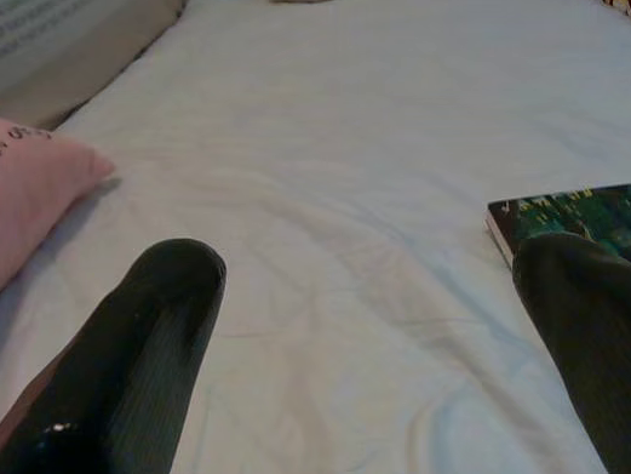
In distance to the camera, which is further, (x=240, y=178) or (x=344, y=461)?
(x=240, y=178)

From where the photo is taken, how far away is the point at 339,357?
317mm

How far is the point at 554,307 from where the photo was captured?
0.089m

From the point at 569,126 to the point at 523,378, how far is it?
11.98 inches

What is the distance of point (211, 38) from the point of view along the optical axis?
2.995ft

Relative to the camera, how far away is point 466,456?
0.255 m

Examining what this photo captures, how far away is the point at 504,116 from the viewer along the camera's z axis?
514 mm

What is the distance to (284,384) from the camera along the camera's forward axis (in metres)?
0.311

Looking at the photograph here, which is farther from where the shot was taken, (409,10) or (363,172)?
(409,10)

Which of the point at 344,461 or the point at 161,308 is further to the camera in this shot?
the point at 344,461

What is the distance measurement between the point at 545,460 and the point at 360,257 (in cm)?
18.5

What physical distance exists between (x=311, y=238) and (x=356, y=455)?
0.186 m

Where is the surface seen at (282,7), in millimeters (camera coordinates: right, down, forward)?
(-67, -463, 988)

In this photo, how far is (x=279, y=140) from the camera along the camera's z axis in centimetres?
56.1

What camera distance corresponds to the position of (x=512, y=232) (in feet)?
1.154

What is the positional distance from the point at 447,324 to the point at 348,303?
2.76 inches

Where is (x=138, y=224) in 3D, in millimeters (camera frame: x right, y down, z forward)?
(-168, -12, 476)

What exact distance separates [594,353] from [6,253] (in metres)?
0.423

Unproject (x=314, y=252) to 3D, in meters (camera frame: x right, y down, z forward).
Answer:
(-0.001, 0.013, 0.398)

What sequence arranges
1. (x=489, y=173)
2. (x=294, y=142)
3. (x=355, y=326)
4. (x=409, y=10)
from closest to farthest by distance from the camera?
(x=355, y=326), (x=489, y=173), (x=294, y=142), (x=409, y=10)

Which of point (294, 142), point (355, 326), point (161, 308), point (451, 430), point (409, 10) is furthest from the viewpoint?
point (409, 10)

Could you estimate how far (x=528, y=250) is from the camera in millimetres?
100

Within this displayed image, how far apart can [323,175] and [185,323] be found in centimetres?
41.0
